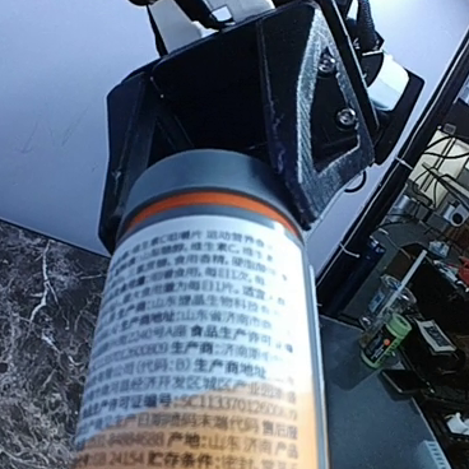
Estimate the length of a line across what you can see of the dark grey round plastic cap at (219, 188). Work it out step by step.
True size ≈ 4.0 cm
Endpoints: (130, 193), (281, 186)
Size in the image = √((281 - 130)² + (193 - 186)²) = 151 px
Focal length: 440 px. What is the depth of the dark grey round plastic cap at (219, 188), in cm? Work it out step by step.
Distance = focal length · true size / size in the image = 440 · 4.0 / 151 = 11.7 cm
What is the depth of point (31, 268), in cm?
59.6
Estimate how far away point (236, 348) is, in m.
0.076
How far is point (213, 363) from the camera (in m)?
0.073
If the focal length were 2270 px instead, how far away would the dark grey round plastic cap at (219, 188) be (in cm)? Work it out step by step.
Distance = focal length · true size / size in the image = 2270 · 4.0 / 151 = 60.1 cm
